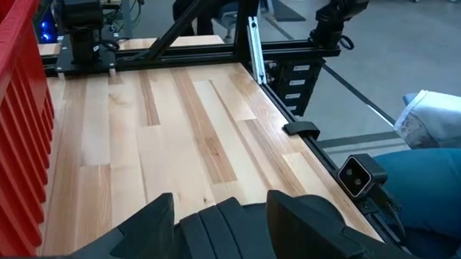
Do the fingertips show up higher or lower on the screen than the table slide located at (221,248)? In the frame, the fingertips appear higher than the table slide located at (221,248).
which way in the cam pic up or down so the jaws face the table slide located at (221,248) Shift down, then it points at the table slide located at (221,248).
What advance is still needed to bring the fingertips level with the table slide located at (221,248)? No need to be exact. Estimated 13 cm.
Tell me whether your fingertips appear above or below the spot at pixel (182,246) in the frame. In the frame, the fingertips are above the spot at pixel (182,246).
